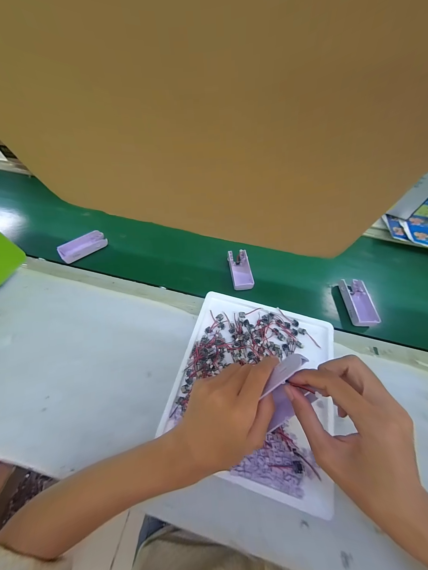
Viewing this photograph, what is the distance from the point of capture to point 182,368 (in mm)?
337

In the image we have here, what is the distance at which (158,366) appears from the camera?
37.2 centimetres

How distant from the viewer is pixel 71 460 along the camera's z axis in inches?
11.53

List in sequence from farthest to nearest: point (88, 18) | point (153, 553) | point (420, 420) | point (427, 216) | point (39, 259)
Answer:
point (427, 216)
point (39, 259)
point (88, 18)
point (420, 420)
point (153, 553)

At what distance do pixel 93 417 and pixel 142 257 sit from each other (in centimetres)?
40.6

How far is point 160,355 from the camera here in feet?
1.254

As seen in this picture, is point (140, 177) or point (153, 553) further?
point (140, 177)

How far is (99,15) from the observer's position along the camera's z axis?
367 mm

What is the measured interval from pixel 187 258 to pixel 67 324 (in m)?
0.364

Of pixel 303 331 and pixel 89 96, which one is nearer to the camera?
pixel 303 331

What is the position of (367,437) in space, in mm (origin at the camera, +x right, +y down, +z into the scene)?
(115, 114, 150)

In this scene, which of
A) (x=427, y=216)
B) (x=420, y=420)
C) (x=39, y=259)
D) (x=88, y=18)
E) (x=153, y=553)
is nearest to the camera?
(x=153, y=553)

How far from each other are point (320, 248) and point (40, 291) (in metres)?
0.670

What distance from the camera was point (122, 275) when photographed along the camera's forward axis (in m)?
0.574

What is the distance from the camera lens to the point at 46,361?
1.156 ft

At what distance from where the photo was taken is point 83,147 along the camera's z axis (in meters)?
0.447

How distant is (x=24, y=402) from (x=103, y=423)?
0.427 ft

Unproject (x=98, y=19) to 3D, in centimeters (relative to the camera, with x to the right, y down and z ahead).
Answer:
(-21.3, -49.3, 36.9)

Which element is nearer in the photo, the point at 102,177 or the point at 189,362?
the point at 189,362

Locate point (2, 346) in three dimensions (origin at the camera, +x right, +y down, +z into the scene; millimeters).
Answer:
(-381, 111, 359)

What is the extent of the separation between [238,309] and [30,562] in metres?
0.374

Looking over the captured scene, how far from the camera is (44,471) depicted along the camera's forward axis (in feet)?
0.926

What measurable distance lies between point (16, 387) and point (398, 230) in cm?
93.2
